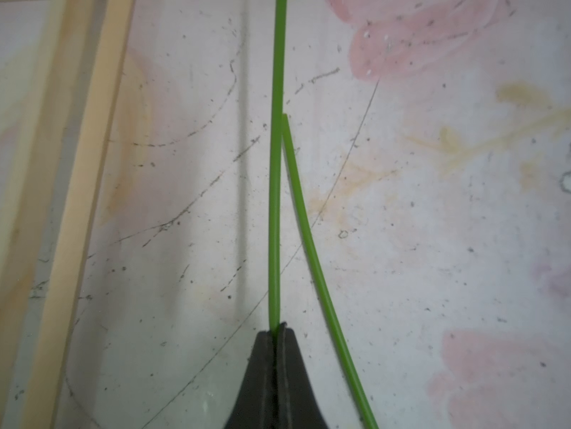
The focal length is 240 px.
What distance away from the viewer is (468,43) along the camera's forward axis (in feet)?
0.454

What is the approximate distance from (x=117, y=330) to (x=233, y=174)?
0.107 metres

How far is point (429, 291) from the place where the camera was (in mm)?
124

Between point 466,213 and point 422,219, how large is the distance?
0.85 inches

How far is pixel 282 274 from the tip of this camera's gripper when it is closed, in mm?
39

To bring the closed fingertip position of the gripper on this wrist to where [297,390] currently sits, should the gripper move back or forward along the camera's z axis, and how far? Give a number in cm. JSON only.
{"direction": "back", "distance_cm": 3.0}

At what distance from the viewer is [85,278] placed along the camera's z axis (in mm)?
140

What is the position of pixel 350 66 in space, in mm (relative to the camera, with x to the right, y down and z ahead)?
(38, -82, 143)

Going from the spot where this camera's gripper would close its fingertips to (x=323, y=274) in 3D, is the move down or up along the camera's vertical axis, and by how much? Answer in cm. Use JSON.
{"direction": "up", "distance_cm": 1.9}

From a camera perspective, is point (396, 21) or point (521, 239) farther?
point (396, 21)

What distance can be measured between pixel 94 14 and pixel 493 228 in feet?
0.785

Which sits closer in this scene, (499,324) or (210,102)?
(499,324)

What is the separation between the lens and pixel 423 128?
13.5cm

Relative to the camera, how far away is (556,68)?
13.2 cm

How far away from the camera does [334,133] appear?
13.9 cm

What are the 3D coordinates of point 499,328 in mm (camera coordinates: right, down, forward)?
(101, 50, 120)

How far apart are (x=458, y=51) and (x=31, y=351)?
29.7 cm

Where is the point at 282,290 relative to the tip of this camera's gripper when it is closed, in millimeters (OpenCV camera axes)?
(3, -10, 34)

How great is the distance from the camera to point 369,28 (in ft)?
0.476

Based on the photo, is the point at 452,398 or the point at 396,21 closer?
the point at 452,398

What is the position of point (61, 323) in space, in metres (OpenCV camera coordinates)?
(-0.119, 0.054, 0.123)

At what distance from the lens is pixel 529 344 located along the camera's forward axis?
0.118 meters

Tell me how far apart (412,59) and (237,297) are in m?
0.161

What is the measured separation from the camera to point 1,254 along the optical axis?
0.097 m
